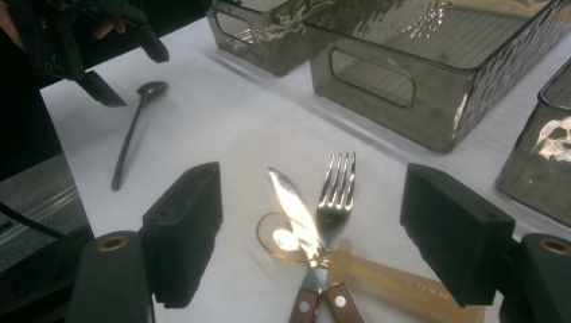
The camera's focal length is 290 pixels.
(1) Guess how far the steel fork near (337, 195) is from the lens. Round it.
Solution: roughly 9 in
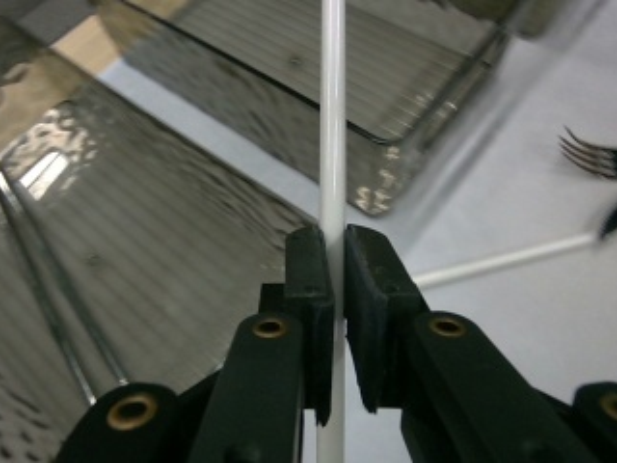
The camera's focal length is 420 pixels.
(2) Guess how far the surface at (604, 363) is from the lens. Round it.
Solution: roughly 8 in
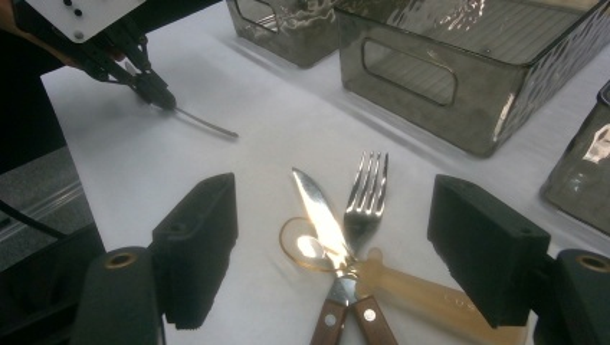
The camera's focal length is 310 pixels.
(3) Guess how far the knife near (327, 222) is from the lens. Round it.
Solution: roughly 8 in
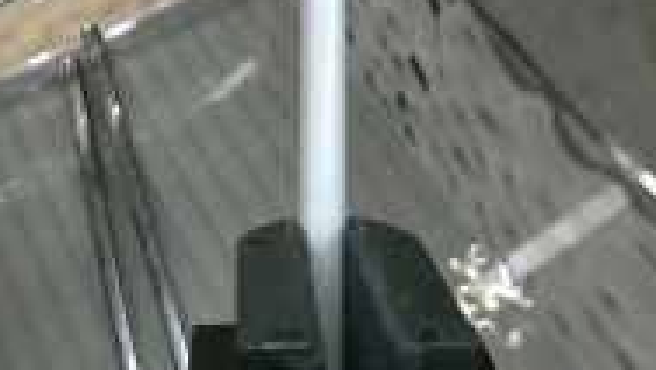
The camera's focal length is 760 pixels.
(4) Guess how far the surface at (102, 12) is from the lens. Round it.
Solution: roughly 11 in
